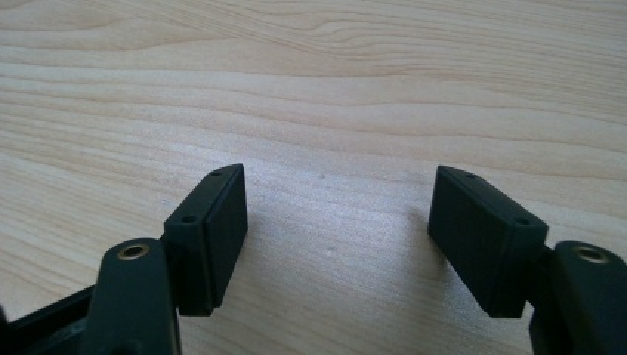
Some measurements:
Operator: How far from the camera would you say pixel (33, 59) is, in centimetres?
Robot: ~14.4 centimeters
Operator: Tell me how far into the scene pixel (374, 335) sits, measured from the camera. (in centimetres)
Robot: ~9.0 centimeters
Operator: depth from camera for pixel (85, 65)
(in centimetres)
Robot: ~14.2 centimeters
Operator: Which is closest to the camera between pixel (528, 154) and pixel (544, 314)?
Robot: pixel (544, 314)
